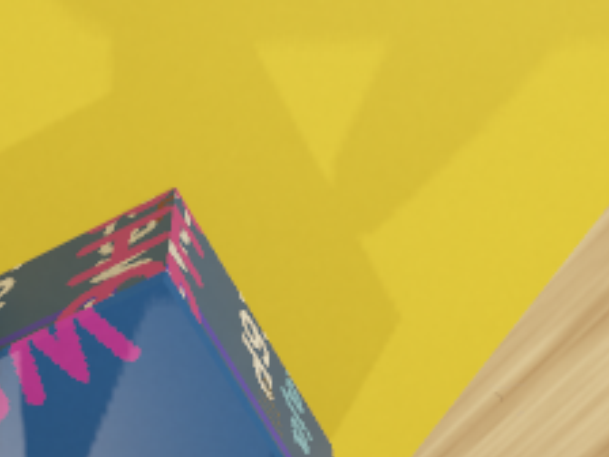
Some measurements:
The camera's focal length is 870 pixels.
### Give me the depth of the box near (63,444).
4.5in

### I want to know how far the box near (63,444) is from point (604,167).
3.4in

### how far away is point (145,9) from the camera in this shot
4.6in

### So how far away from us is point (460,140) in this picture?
5.1in

